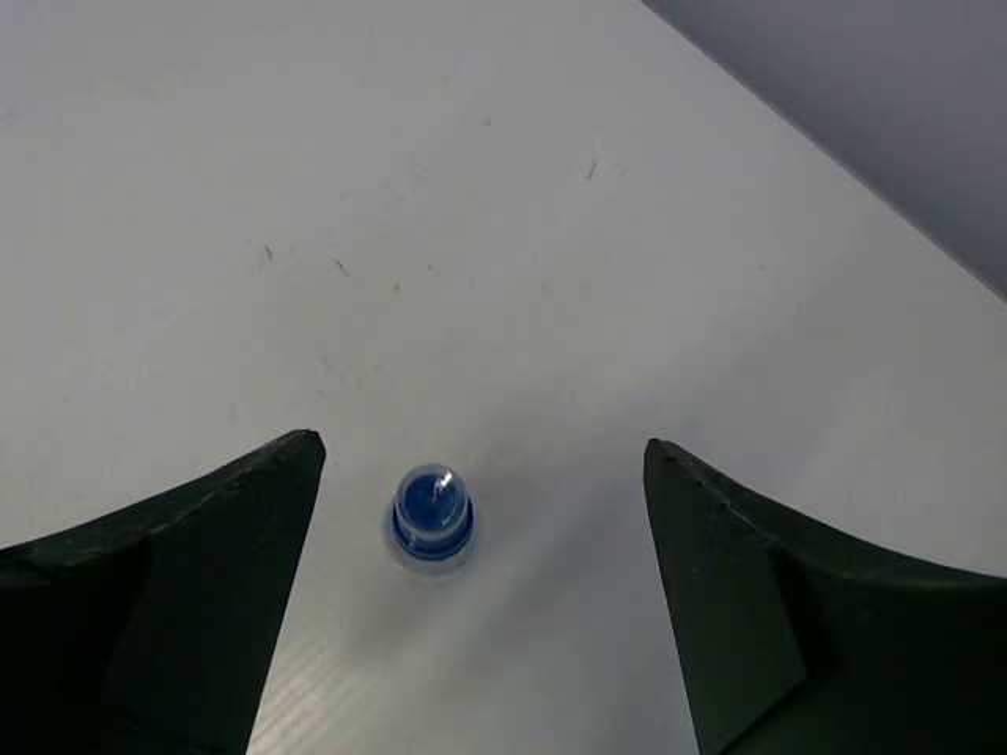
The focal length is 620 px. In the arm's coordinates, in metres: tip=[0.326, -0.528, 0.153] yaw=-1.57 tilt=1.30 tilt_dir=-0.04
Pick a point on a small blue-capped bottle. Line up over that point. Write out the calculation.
Small blue-capped bottle: at (431, 511)
Going straight down, the gripper lands at: (450, 540)
Gap right in the image ≈ -0.010 m
Gap up in the image ≈ -0.013 m (measured in the arm's xy plane; from this camera angle, the point appears above the landing spot)
Image right, in the arm's axes = (cos(yaw), sin(yaw)) = (cos(-1.57), sin(-1.57)) = (0.001, -1.000)
Image up, in the arm's axes = (-sin(yaw), cos(yaw)) = (1.000, 0.001)
Move = gap right * image right + gap up * image up = -0.010 * (0.001, -1.000) + (-0.013) * (1.000, 0.001) = (-0.013, 0.010) m
Goal = tip + move = (0.326, -0.528) + (-0.013, 0.010) = (0.313, -0.518) m
Length of the move = sqrt((-0.013)^2 + 0.010^2) = 0.016 m
Lined up before moving (within 0.02 m)? 0.016 < 0.02, so yes
